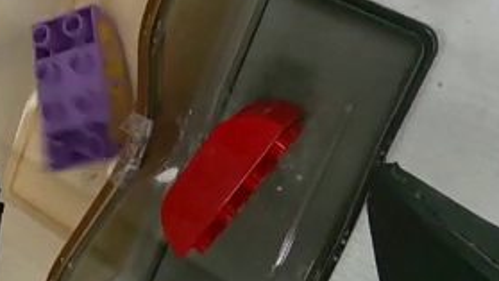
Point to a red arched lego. (x=231, y=176)
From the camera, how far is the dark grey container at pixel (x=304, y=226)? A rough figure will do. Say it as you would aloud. Twenty-seven centimetres
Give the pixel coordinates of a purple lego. (x=70, y=86)
